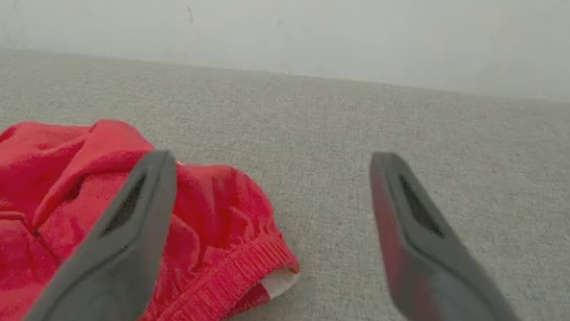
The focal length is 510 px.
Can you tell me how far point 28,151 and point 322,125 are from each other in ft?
0.654

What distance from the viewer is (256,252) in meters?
0.216

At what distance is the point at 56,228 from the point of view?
0.669 ft

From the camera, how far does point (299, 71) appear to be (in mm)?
608

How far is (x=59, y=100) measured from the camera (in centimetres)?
38.7

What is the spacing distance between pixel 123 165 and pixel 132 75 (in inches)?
9.61

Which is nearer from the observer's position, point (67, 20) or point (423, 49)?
point (423, 49)

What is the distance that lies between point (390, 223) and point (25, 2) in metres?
0.669

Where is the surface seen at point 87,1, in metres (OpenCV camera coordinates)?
(-0.239, -0.194, 0.612)

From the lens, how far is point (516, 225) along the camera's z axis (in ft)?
0.930

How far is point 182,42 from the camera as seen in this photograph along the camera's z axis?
2.022 feet

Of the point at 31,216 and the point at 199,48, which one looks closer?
the point at 31,216

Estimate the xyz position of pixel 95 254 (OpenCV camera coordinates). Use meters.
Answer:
(-0.030, 0.015, 0.082)

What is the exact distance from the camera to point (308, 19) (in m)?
0.570

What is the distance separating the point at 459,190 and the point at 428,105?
113mm

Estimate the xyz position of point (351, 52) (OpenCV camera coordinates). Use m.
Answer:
(0.076, -0.124, 0.582)

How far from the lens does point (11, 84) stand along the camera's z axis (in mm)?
409

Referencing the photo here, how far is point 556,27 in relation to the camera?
522mm

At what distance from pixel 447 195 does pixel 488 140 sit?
85mm

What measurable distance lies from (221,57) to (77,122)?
287 millimetres

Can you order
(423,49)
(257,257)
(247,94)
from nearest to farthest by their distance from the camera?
(257,257) → (247,94) → (423,49)

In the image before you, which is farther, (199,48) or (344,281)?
(199,48)

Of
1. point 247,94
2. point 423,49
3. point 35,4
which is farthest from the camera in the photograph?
point 35,4
